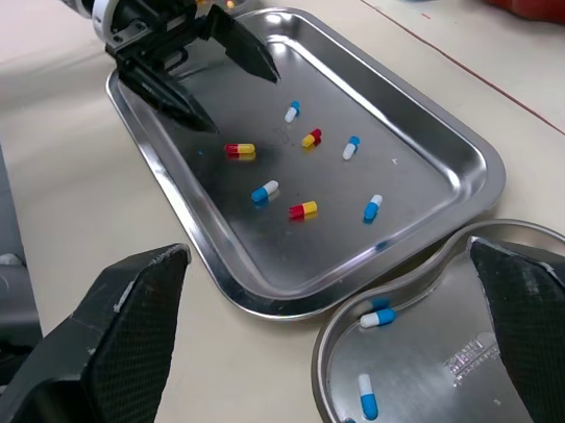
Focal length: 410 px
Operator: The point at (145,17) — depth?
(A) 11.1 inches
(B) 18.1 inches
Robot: A
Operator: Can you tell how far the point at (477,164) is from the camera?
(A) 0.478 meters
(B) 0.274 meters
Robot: B
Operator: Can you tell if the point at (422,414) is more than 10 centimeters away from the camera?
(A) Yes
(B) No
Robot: A
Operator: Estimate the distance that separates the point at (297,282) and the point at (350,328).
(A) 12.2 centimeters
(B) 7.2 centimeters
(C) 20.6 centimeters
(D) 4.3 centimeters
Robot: D
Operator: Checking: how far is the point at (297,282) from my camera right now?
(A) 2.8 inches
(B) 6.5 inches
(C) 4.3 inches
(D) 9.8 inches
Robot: D
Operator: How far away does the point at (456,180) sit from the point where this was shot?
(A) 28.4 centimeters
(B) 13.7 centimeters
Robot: A
